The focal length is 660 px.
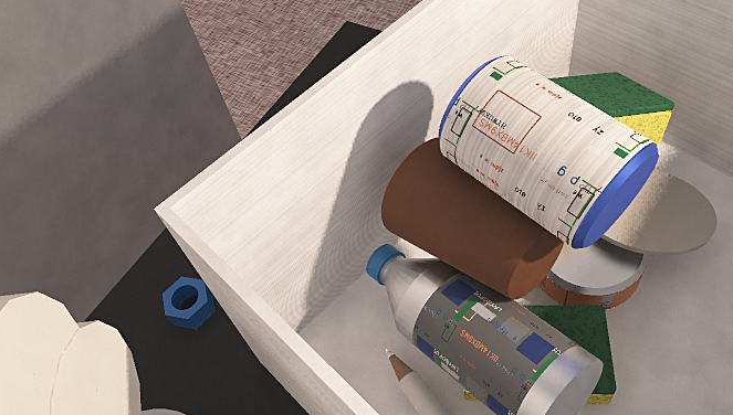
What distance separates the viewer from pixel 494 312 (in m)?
0.43

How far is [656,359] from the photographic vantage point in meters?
0.50

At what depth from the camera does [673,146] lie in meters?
0.61

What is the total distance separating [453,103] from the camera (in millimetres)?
401

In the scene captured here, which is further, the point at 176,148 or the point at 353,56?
the point at 176,148

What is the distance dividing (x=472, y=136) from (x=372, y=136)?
9.3cm

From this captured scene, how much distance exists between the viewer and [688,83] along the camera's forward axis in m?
0.55

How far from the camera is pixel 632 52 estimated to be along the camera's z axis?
0.57 m

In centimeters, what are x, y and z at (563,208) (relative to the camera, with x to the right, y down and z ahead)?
(10.8, 0.0, 37.1)

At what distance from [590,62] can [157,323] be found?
17.97 inches

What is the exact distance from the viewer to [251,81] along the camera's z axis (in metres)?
2.15

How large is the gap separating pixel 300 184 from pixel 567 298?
230mm

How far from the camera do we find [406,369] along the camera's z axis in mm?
504

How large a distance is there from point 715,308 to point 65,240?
829 mm

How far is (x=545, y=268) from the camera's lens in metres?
0.45

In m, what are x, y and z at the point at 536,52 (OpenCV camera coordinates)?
(0.145, -0.132, 0.576)

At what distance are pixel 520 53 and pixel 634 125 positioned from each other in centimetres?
11.0

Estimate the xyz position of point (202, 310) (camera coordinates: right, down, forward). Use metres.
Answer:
(-0.141, 0.089, 0.562)

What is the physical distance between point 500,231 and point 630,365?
0.17m
